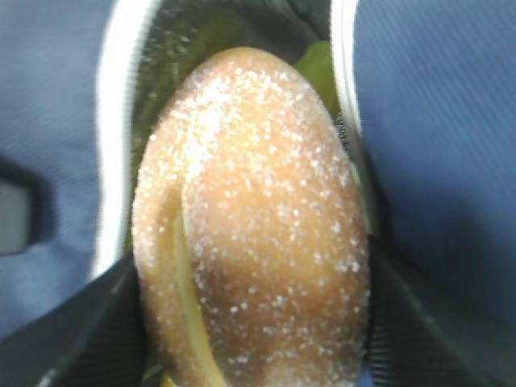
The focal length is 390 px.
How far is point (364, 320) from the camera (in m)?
0.094
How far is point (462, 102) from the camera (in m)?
0.085
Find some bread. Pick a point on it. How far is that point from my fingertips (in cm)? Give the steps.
Where the fingertips would meet: pixel (256, 261), depth ≈ 12.1 cm
Bread: pixel (250, 235), depth ≈ 8.1 cm
Ahead = object depth − fingertip depth = 8.1 − 12.1 = -4.0 cm
Right of the fingertips ≈ -0.1 cm
Down from the fingertips ≈ -1.4 cm
Distance = √(ahead² + right² + down²) = √((-4.0)² + (-0.1)² + (-1.4)²) = 4.2 cm
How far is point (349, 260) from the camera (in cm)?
8.7
